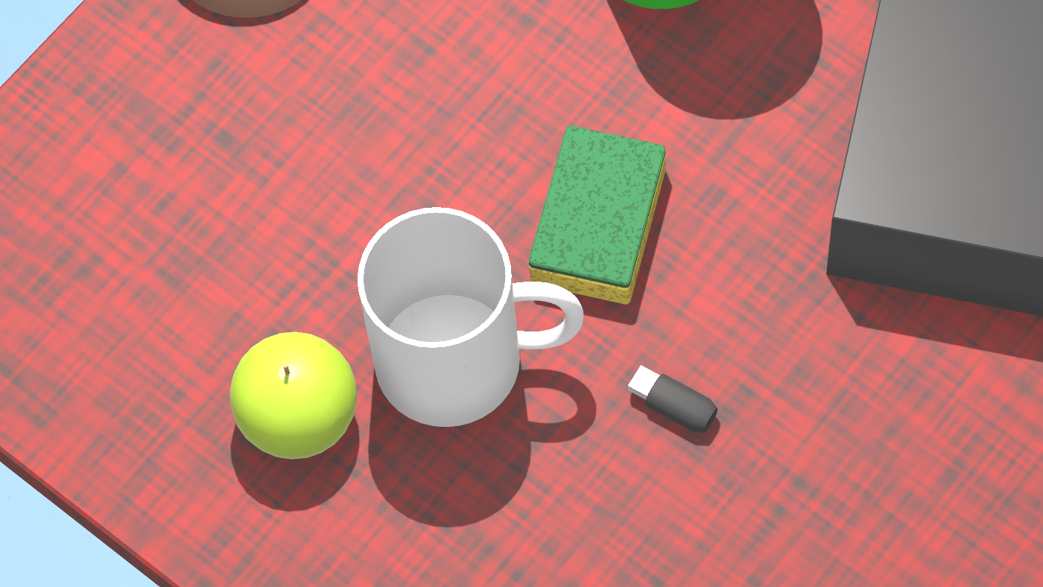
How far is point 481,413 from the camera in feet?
5.986

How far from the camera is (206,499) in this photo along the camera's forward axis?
181.8cm

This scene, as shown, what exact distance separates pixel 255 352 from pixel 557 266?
175 mm

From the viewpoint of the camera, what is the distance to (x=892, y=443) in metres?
1.815

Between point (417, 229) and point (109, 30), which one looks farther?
point (109, 30)

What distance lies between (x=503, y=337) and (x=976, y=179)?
0.888 feet

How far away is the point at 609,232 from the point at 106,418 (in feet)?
0.971

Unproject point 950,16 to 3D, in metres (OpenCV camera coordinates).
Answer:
(0.237, -0.153, 1.838)

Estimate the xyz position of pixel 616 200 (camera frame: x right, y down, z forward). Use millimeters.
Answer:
(53, -52, 1849)

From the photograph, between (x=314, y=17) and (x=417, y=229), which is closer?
(x=417, y=229)

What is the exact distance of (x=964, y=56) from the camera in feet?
5.995

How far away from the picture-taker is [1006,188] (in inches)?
70.60

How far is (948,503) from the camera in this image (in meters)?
1.800

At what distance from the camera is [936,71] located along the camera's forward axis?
1.824 meters

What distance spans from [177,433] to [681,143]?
330mm

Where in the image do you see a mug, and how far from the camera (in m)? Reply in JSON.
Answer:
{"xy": [444, 300], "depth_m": 1.856}

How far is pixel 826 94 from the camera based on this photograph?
1904 mm
